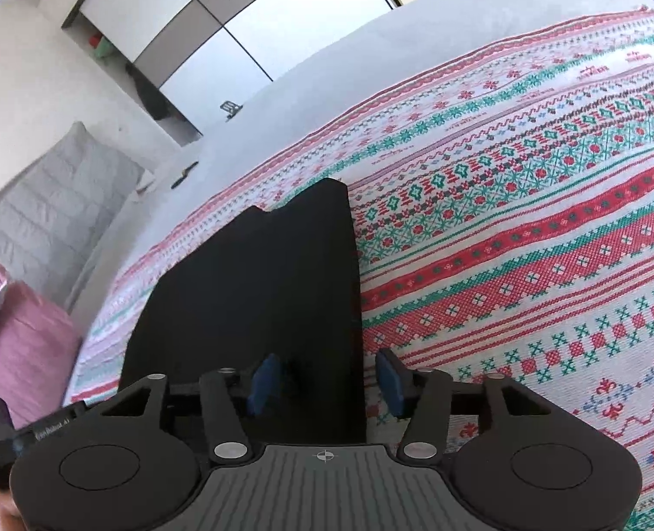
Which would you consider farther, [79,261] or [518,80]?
[79,261]

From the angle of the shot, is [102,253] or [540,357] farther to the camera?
[102,253]

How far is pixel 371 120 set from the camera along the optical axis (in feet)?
1.096

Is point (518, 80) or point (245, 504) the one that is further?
point (518, 80)

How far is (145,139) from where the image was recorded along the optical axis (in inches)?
67.64

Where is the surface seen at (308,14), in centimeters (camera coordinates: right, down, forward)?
(-10.5, -140.2, 138.6)

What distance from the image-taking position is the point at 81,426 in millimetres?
51

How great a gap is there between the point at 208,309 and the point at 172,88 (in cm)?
213.0

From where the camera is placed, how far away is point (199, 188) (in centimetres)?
64.7

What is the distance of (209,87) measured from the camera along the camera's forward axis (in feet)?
5.620

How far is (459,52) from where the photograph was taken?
34.1 cm

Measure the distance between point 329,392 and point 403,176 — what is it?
0.163 metres

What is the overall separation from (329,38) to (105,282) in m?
1.656

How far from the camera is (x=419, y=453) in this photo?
5.4 cm

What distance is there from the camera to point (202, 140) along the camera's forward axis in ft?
3.870

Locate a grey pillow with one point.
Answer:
(53, 204)

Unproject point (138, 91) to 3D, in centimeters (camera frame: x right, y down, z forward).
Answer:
(-130.6, -122.3, 170.8)

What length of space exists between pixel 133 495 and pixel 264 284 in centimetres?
15.6
